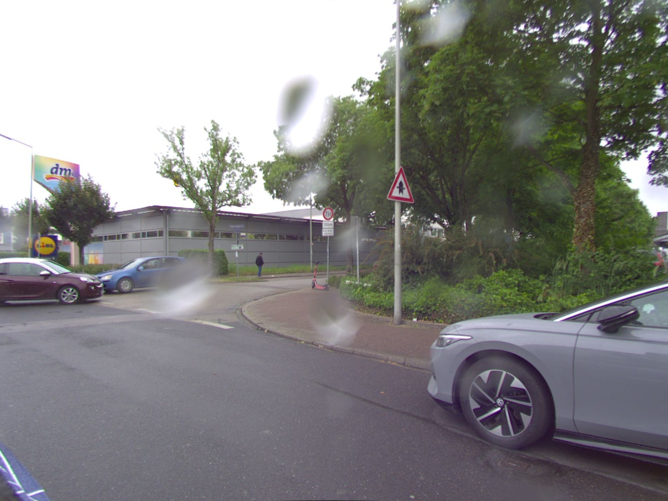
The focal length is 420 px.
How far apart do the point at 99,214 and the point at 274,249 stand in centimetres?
1572

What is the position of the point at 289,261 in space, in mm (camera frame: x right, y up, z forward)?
(-4318, -1036, 41015)

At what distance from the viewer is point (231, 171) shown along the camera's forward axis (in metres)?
26.5

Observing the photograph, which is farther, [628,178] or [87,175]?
[87,175]

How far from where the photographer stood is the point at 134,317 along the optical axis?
1066 centimetres

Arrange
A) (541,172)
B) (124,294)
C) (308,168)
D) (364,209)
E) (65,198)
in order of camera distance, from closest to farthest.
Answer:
(541,172), (124,294), (308,168), (364,209), (65,198)

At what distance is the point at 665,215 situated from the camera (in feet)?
231

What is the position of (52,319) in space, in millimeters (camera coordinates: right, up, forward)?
(-7002, -1658, 10342)

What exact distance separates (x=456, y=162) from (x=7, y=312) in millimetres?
14414

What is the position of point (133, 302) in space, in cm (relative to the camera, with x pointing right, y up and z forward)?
(-684, -172, 1419)

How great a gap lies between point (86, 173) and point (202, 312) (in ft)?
70.2

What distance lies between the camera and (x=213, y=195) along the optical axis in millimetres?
24378

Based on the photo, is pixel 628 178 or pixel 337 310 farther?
pixel 628 178

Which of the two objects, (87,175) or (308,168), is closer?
(308,168)

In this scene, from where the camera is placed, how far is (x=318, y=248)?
44.3 metres

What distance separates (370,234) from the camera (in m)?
51.6

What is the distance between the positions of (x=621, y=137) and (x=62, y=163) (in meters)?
33.4

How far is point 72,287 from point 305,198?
10762mm

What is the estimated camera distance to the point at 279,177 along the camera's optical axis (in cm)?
1742

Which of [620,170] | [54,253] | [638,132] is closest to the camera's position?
[638,132]

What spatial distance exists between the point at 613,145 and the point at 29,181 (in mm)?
30688

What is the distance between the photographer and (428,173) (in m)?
13.1

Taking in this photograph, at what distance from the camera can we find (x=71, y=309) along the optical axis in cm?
1198
